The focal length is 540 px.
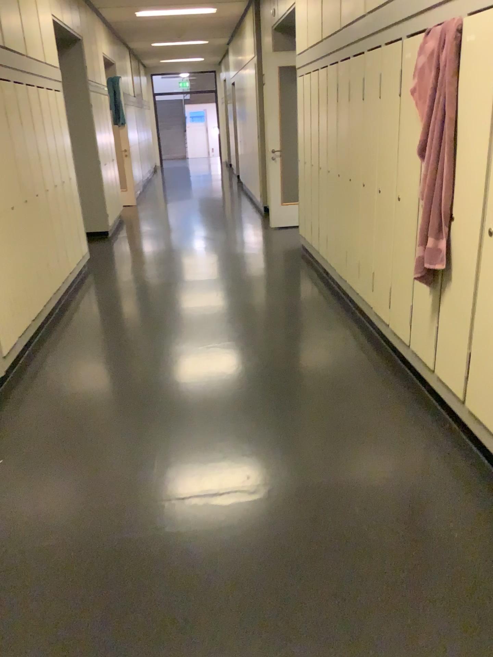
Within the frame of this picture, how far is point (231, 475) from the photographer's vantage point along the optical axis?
235 cm

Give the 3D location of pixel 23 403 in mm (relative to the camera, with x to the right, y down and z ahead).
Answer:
(-1265, 465, 3096)

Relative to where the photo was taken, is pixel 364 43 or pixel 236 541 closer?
pixel 236 541

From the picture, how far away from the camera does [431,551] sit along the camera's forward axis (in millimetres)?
1884

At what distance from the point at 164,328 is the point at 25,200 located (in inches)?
51.8

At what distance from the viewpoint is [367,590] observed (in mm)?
1738

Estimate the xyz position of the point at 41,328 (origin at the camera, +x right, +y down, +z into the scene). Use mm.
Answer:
(-1542, 54, 4105)

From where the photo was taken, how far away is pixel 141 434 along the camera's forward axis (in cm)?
269

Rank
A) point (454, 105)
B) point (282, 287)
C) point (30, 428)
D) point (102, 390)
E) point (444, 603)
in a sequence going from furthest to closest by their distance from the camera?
point (282, 287), point (102, 390), point (30, 428), point (454, 105), point (444, 603)

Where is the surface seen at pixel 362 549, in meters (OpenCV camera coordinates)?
(0.41, 0.80, 1.91)

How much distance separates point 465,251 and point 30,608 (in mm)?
2077

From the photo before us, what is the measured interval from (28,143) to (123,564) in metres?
3.22

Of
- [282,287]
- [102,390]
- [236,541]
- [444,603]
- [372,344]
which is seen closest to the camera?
[444,603]

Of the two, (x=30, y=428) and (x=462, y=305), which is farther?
(x=30, y=428)

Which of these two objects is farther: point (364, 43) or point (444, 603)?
point (364, 43)

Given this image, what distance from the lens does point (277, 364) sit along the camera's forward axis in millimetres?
3361

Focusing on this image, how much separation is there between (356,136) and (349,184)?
374 millimetres

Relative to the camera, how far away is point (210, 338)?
379 centimetres

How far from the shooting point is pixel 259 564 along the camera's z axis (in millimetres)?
1865

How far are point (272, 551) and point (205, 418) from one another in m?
0.99

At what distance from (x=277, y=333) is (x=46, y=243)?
75.9 inches

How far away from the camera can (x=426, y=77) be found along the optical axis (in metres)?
2.41

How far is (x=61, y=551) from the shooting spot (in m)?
1.98
